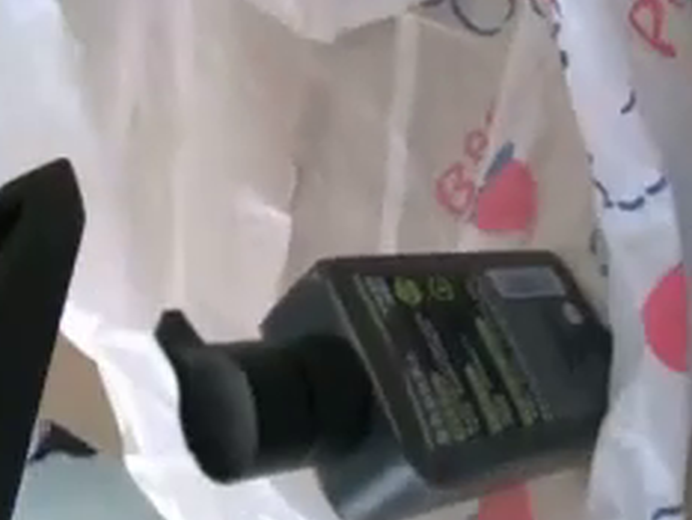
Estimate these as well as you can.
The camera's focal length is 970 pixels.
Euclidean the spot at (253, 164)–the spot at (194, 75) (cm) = 4
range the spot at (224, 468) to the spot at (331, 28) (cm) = 19
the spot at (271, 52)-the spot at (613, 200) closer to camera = spot at (613, 200)
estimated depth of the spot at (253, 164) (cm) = 39
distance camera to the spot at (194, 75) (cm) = 37
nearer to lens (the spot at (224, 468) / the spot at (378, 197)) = spot at (224, 468)
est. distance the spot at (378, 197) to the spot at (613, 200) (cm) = 16
